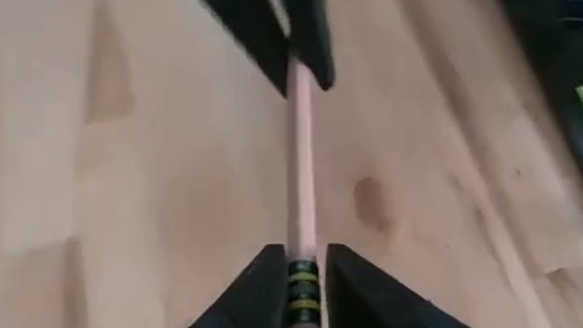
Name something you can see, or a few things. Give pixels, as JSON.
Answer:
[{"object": "pencil", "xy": [301, 194]}]

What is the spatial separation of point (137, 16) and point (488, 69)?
0.23m

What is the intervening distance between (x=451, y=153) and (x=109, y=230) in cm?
19.4

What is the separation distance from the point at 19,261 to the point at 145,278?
0.226ft

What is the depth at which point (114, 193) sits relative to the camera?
0.26 m

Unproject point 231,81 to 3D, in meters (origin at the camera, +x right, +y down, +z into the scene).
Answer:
(-0.037, -0.051, 0.298)

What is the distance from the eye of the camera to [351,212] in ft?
0.84

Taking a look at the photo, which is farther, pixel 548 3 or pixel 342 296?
pixel 548 3

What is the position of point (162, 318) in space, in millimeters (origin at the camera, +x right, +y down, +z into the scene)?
(-64, 76, 229)

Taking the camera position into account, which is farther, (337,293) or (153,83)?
(153,83)

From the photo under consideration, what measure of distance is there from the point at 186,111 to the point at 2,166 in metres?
0.11

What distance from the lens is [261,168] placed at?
27.0cm

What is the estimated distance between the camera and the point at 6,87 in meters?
0.29

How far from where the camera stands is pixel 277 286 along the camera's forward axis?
0.266 ft

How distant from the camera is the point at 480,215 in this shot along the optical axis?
25.8cm

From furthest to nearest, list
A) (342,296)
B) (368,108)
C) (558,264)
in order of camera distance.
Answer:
(368,108), (558,264), (342,296)

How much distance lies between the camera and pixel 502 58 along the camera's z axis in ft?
1.01

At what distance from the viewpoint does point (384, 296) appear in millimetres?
77
